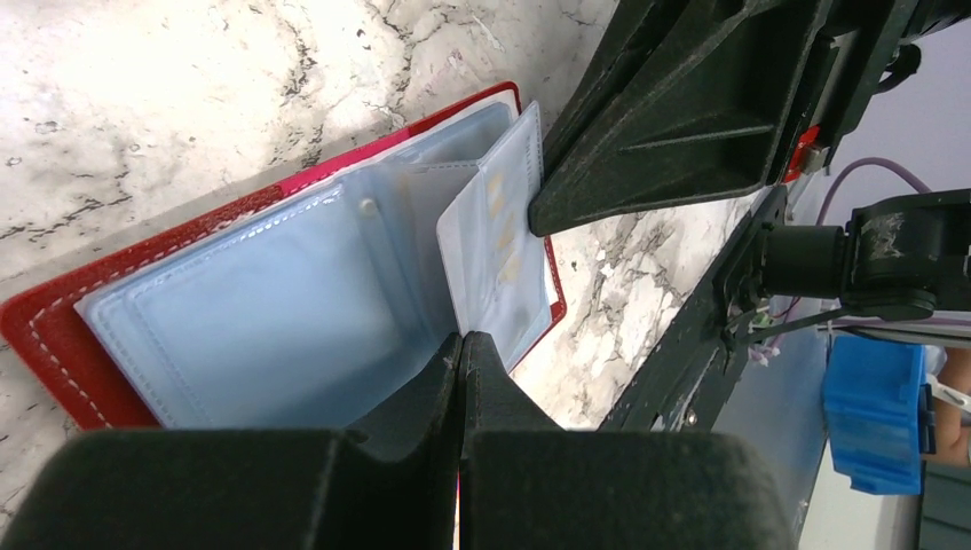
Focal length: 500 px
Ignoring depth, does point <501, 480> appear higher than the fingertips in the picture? No.
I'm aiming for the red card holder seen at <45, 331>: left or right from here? My answer: left.
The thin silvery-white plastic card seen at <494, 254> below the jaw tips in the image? No.
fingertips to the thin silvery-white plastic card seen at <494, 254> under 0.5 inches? no
